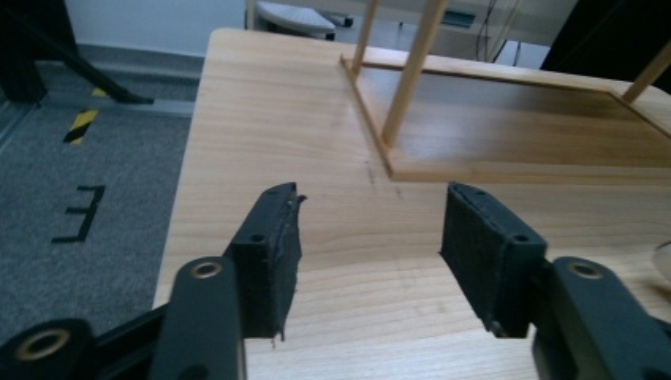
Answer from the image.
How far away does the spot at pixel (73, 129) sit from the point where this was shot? approx. 115.3 cm
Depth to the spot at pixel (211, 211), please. approx. 23.7 cm
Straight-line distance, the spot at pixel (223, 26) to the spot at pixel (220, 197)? approx. 141.2 cm
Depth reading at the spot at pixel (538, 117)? approx. 43.7 cm
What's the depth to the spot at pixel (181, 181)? approx. 25.1 cm
